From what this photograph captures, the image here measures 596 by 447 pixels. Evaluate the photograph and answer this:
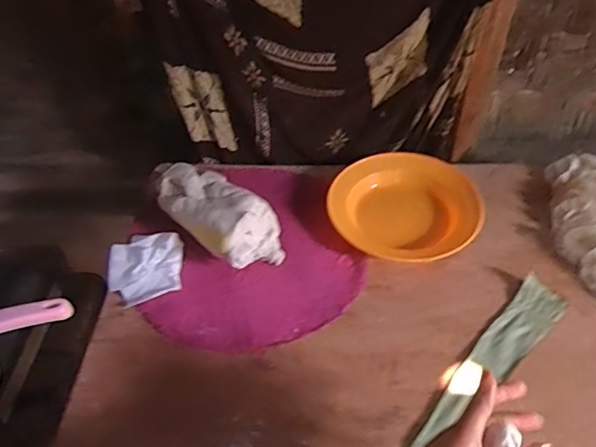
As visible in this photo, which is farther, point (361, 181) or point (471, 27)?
point (361, 181)

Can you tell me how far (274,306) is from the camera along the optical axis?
2.305 feet

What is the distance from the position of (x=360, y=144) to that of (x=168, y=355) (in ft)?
1.560

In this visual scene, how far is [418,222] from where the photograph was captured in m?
0.801

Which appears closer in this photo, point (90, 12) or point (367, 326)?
point (367, 326)

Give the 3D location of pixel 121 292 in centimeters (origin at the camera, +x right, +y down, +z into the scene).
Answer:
(-24.4, 9.5, 71.0)

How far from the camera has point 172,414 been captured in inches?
24.03

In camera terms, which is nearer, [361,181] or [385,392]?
[385,392]

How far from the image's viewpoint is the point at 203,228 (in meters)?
0.719

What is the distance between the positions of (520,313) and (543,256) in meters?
0.110

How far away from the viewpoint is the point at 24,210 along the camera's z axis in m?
1.104

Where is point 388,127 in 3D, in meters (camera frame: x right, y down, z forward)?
(0.150, -0.160, 0.878)

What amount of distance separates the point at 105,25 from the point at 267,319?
592 millimetres

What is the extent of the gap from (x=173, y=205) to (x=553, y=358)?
1.763 feet

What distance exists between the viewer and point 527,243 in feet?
2.542

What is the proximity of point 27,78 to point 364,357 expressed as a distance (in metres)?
0.883

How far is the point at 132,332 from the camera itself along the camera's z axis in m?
0.678

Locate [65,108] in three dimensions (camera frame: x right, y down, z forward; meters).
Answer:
(-0.498, -0.247, 1.098)

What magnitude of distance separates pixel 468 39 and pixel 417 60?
0.076m

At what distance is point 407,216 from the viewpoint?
2.652 ft

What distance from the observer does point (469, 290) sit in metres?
0.724

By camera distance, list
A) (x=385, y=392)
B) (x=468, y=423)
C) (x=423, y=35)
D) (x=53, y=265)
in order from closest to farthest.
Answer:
1. (x=468, y=423)
2. (x=385, y=392)
3. (x=423, y=35)
4. (x=53, y=265)

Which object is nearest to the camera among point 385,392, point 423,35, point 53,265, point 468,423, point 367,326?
point 468,423
